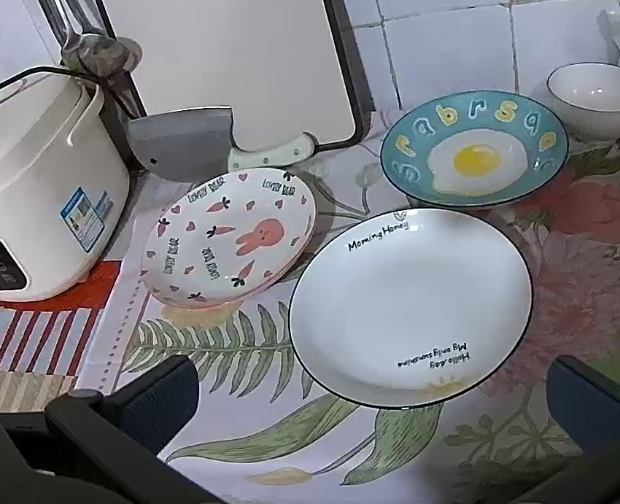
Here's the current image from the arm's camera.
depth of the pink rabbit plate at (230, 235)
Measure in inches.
24.2 in
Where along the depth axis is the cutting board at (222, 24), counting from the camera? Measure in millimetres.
594 mm
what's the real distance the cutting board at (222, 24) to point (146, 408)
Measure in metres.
0.563 m
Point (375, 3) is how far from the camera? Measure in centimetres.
58.9 cm
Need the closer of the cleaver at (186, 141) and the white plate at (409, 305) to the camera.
The white plate
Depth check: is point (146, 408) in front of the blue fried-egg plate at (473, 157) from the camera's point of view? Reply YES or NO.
YES
